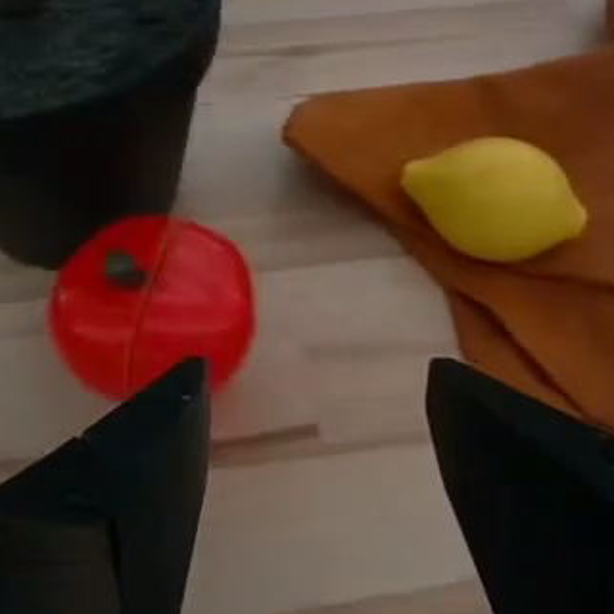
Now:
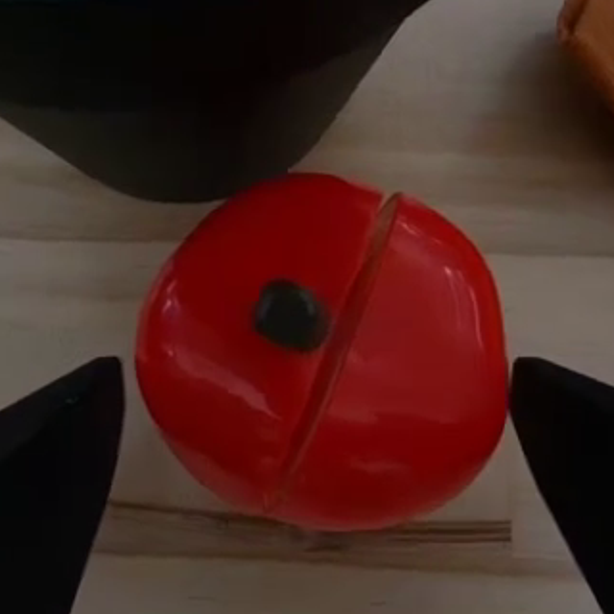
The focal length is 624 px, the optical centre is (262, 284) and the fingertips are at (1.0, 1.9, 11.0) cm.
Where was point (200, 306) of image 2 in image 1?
[81, 282]
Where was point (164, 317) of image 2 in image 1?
[62, 306]
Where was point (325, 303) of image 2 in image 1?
[145, 266]
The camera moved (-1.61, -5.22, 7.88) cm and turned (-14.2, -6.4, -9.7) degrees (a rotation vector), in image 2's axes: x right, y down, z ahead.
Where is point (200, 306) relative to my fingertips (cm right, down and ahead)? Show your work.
Same point in image 1: (81, 282)
Lens distortion: small
Without the rotation = (81, 282) rotated by (14.2, 6.4, 9.7) degrees = (165, 101)
Shift in y = 101 - 306 = -205 px
Pixels from centre = 101 - 284 = -183 px
Depth = (focal length * move down - pixels from centre * move ahead) / shift = (624 * (-5.22) - (-183) * 7.88) / (-205) = (-3257.28 - (-1442.04)) / (-205) = -1815.24 / (-205) = 8.9 cm
Right of the camera = (x - centre x) * depth / focal length = (200 - 262) * 8.9 / 624 = -0.9 cm
Down from the camera = (y - centre y) * depth / focal length = (306 - 284) * 8.9 / 624 = 0.3 cm
Offset = (right, down, depth) - fingertips = (-0.9, 0.3, 8.9) - (1.0, 1.9, 11.0) = (-1.9, -1.6, -2.1) cm
Would closing now pinch that exact spot? no
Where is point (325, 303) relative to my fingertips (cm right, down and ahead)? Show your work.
Same point in image 1: (145, 266)
Lens distortion: small
Without the rotation = (145, 266) rotated by (14.2, 6.4, 9.7) degrees = (231, 94)
Shift in y = 94 - 303 = -209 px
Pixels from centre = 94 - 284 = -190 px
Depth = (focal length * move down - pixels from centre * move ahead) / shift = (624 * (-5.22) - (-190) * 7.88) / (-209) = (-3257.28 - (-1497.2)) / (-209) = -1760.08 / (-209) = 8.4 cm
Right of the camera = (x - centre x) * depth / focal length = (325 - 262) * 8.4 / 624 = 0.8 cm
Down from the camera = (y - centre y) * depth / focal length = (303 - 284) * 8.4 / 624 = 0.3 cm
Offset = (right, down, depth) - fingertips = (0.8, 0.3, 8.4) - (1.0, 1.9, 11.0) = (-0.2, -1.6, -2.6) cm
Would closing now pinch that exact spot? no
